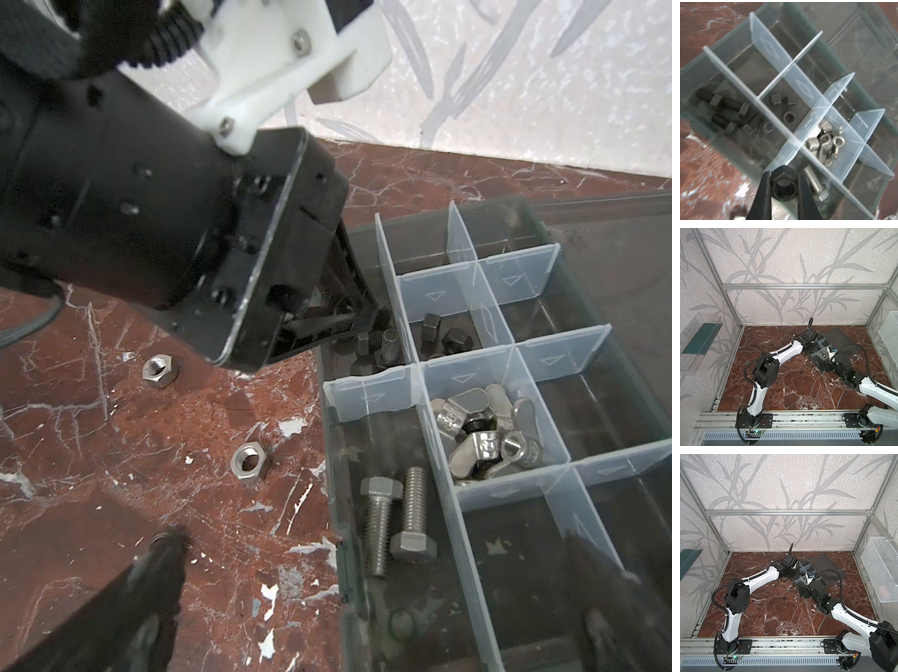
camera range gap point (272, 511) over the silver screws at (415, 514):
1.4 inches
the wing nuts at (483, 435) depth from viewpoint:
9.0 inches
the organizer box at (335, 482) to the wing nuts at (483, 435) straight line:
3.7 inches
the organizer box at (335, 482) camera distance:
8.5 inches
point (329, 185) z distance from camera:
4.4 inches
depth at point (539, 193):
15.5 inches
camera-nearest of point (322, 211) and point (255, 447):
point (322, 211)
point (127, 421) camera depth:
12.5 inches
